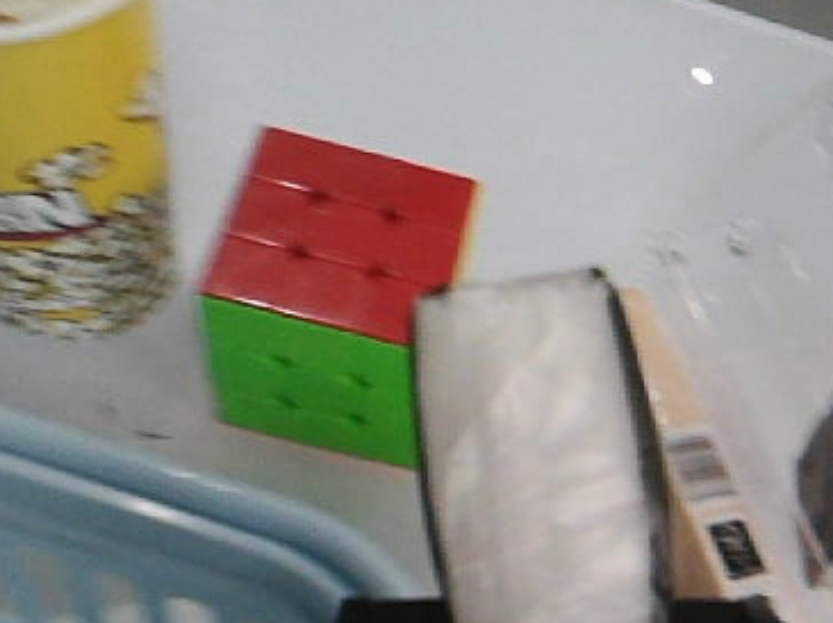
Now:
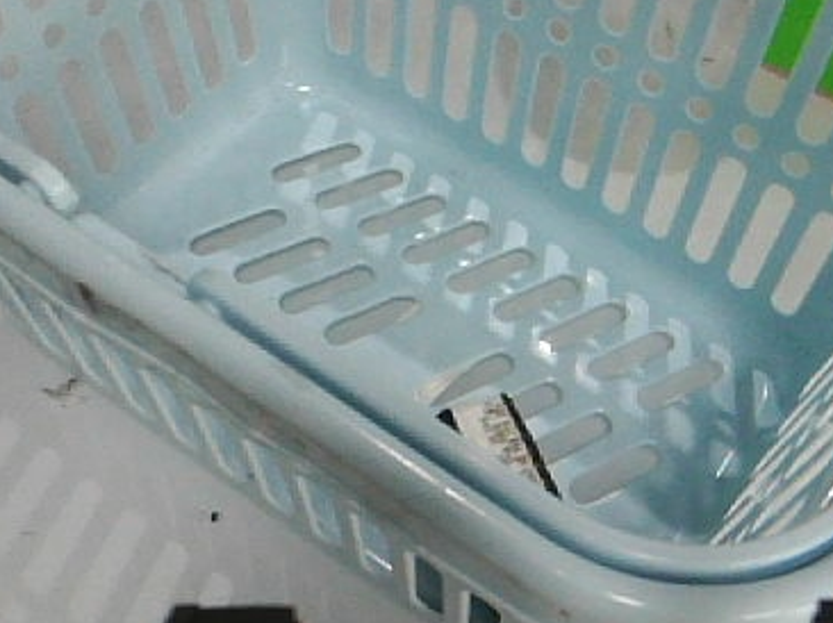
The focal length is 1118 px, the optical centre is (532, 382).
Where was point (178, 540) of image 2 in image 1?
out of view
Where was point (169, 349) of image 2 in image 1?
out of view
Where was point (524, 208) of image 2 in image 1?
out of view
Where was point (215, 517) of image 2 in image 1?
out of view
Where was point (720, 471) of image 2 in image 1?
out of view
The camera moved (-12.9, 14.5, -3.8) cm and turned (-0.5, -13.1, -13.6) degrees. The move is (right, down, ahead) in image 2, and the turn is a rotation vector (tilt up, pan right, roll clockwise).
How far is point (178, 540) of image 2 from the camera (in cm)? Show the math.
Match in image 1: out of view, so can't triangulate
Depth ≈ 38.2 cm
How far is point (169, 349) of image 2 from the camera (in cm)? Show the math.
Match in image 1: out of view, so can't triangulate
Depth ≈ 21.3 cm
